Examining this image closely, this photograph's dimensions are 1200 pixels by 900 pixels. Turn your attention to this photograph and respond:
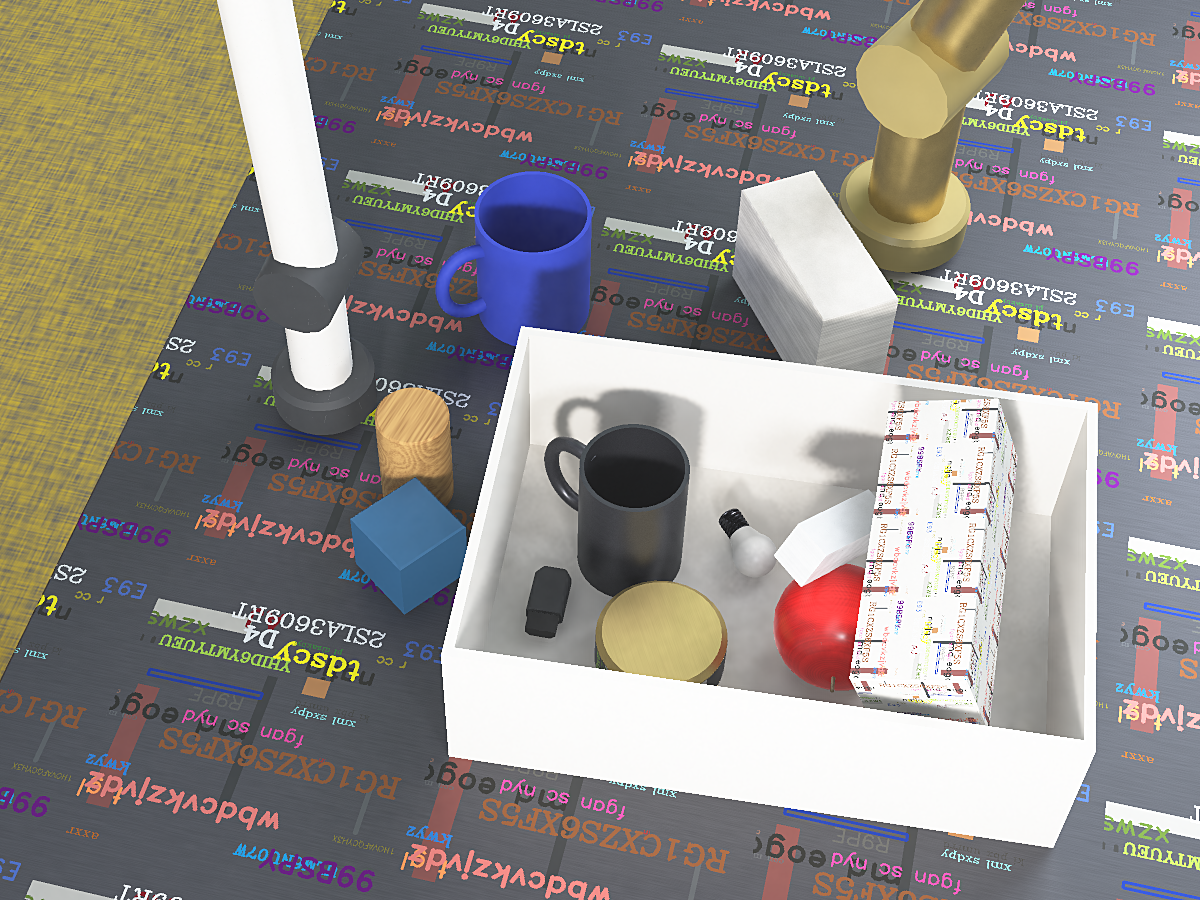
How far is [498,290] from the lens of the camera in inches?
56.38

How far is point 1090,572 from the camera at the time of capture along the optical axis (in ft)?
3.976

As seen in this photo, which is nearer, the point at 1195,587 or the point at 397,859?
the point at 397,859

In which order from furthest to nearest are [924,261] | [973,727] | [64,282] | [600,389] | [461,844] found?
[64,282], [924,261], [600,389], [461,844], [973,727]

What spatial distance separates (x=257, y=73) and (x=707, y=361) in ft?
1.139

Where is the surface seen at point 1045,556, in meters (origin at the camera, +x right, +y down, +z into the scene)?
(0.304, 0.073, 1.362)

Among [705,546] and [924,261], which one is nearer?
[705,546]

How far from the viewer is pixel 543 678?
1168 mm

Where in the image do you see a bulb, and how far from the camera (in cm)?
(748, 545), 132.7 cm

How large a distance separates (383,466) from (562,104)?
428mm

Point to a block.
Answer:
[811, 277]

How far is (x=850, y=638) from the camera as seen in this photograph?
48.55 inches

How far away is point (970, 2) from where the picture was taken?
132.4cm

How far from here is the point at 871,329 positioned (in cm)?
140.0

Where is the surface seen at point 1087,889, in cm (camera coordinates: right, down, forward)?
(29.7, 26.8, 121.4)

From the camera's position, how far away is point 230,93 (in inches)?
118.02

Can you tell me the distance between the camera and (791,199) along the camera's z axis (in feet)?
4.727

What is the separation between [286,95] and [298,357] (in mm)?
238

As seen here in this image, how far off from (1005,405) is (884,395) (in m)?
0.078
